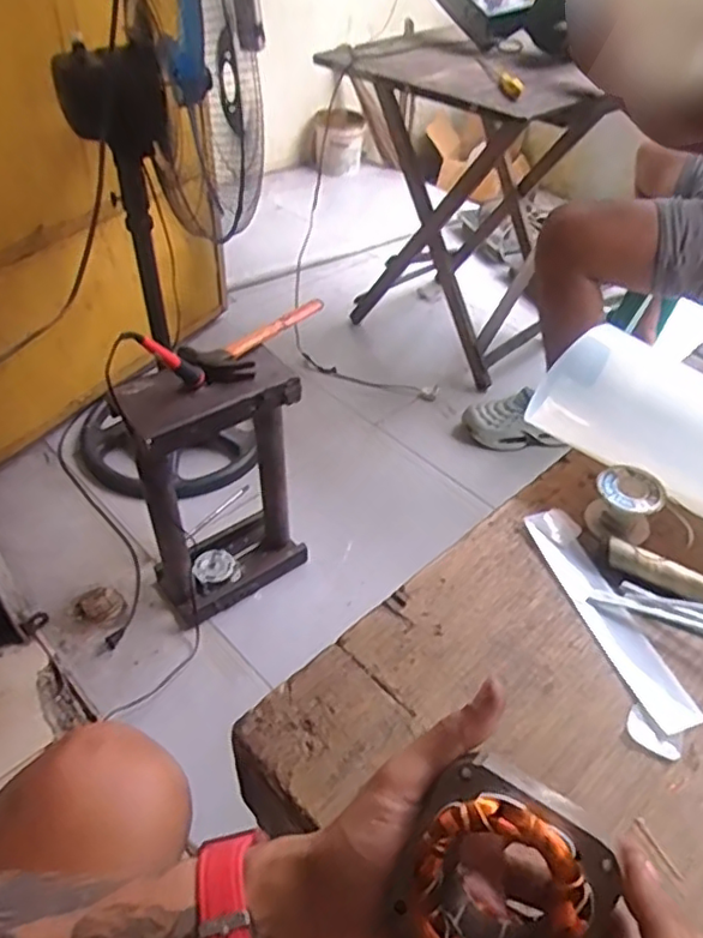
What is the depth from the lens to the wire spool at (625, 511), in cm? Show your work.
Edges: (631, 467), (605, 541)
Physical size parallel to the image plane ≈ 6.2 cm
Apparent size = √((631 - 605)² + (541 - 467)²) = 78 px
Focal length ≈ 680 px
Depth = focal length × physical size / apparent size = 680 × 6.2 / 78 = 54.1 cm
